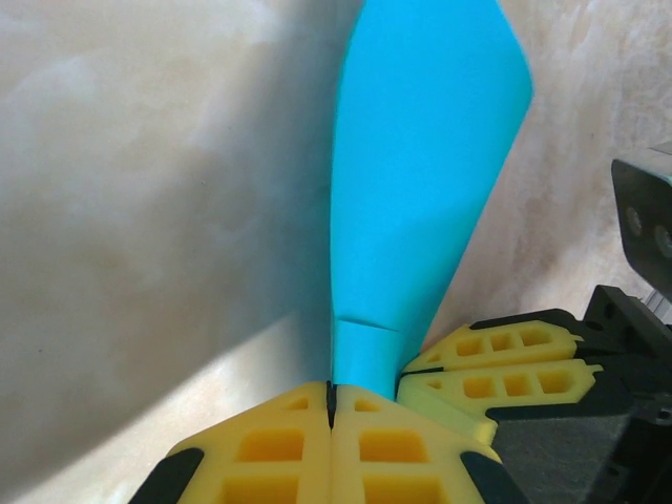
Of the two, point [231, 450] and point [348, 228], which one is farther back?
point [348, 228]

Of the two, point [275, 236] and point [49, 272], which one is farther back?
point [275, 236]

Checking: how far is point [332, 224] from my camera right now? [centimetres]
11.4

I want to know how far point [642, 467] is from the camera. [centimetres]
12.5

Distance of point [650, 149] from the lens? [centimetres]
12.7

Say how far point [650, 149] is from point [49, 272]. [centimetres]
16.4

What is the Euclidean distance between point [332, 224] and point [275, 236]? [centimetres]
1.6

